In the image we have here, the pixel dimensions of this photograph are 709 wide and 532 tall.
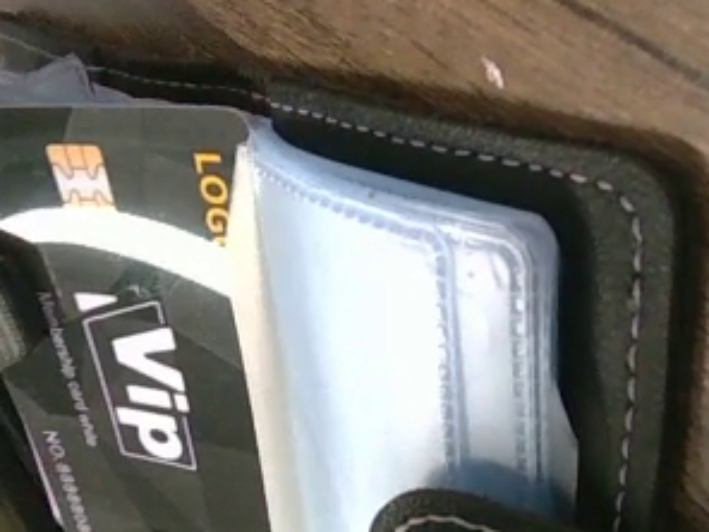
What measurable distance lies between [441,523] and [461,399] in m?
0.013

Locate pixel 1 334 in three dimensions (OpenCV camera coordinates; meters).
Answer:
(-0.053, 0.010, 0.142)

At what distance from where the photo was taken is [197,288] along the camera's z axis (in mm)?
129

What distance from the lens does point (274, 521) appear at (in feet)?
0.455

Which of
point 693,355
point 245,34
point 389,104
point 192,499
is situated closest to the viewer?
point 693,355

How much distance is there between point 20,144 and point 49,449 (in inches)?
2.17

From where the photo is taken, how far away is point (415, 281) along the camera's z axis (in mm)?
88

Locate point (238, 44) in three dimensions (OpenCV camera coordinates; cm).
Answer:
(-1.5, -2.8, 12.3)

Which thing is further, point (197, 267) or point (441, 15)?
point (197, 267)

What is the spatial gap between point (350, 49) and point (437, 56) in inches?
0.56

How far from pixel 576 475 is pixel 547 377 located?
0.011 meters

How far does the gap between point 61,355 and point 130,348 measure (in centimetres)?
1.5

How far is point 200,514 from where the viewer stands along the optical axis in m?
0.150

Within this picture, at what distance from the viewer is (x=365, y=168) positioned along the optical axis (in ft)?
0.335

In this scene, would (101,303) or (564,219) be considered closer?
(564,219)

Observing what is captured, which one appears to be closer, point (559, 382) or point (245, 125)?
point (559, 382)

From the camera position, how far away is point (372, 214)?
91 millimetres

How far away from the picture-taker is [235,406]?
13.3 centimetres

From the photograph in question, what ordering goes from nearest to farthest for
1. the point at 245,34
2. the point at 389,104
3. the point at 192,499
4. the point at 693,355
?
the point at 693,355, the point at 389,104, the point at 245,34, the point at 192,499

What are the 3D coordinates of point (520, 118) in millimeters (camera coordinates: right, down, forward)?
(15, -13, 86)

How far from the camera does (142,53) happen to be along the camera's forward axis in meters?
0.146

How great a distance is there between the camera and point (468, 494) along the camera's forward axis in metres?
0.090

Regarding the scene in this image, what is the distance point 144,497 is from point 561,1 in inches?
4.40
